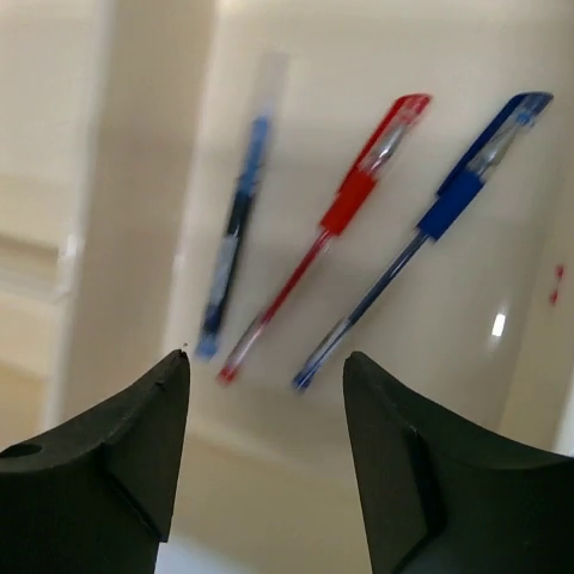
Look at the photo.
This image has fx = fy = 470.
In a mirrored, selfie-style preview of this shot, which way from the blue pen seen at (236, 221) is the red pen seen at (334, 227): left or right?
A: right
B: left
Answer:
B: left
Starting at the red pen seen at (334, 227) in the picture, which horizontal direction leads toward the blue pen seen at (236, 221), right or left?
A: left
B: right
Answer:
A: left
